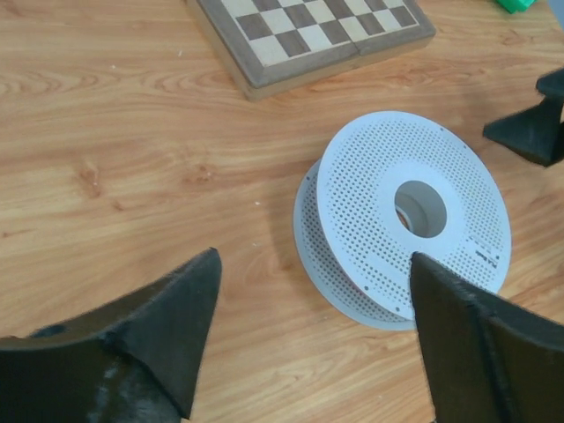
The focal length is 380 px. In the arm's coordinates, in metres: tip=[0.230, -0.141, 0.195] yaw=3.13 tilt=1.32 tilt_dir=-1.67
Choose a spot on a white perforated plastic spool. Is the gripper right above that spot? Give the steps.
White perforated plastic spool: pixel (392, 152)
Going straight down, the gripper lands at: (240, 322)
Offset right in the picture ~ 0.113 m
Offset up in the picture ~ 0.147 m
Picture right, in the arm's axes = (cos(yaw), sin(yaw)) = (cos(3.13), sin(3.13)) = (-1.000, 0.012)
Picture up, in the arm's axes = (-sin(yaw), cos(yaw)) = (-0.012, -1.000)
Move = offset right * picture right + offset up * picture up = 0.113 * (-1.000, 0.012) + 0.147 * (-0.012, -1.000) = (-0.115, -0.146) m
Target = tip + move = (0.230, -0.141) + (-0.115, -0.146) = (0.115, -0.287) m
Length of the move = sqrt((-0.115)**2 + (-0.146)**2) = 0.186 m
Lined up (within 0.02 m)? 0.186 >= 0.02, so no
